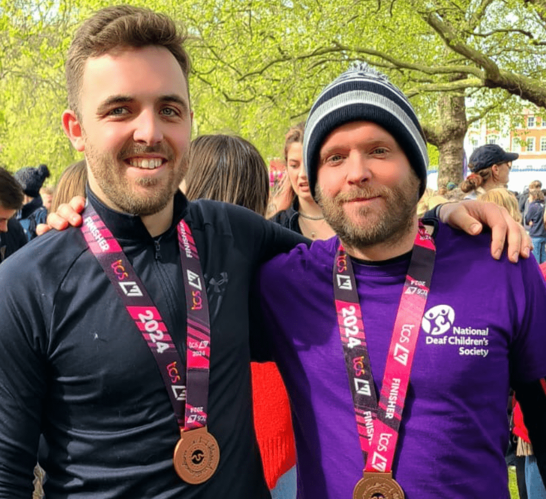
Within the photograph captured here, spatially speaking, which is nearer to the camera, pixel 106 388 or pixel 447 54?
pixel 106 388

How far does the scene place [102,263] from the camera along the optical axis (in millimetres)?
1957

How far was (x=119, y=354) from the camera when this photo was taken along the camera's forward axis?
189 centimetres

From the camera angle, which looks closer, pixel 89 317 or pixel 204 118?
pixel 89 317

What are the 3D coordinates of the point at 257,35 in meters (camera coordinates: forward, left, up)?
(13.81, 0.33, 4.53)

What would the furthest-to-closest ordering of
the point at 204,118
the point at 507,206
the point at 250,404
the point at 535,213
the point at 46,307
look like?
1. the point at 204,118
2. the point at 535,213
3. the point at 507,206
4. the point at 250,404
5. the point at 46,307

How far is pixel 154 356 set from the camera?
191cm

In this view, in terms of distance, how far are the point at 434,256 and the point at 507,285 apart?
0.24 m

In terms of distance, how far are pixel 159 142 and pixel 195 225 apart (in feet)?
1.23

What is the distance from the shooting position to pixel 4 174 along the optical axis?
5.30 meters

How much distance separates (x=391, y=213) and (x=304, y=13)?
12258mm

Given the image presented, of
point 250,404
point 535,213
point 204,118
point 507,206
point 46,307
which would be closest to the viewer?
point 46,307

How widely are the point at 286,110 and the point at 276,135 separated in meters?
6.58

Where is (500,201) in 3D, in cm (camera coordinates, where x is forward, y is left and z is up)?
(527, -184, 39)

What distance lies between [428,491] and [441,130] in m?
20.6

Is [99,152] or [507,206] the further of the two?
[507,206]

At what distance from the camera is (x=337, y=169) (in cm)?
214

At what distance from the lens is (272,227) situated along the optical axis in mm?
2598

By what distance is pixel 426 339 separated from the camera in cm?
199

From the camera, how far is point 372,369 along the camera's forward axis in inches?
79.6

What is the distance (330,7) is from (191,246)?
11697 mm

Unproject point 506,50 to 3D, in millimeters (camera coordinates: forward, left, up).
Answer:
(14141, -5085, 4333)

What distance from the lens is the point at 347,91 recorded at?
82.7 inches
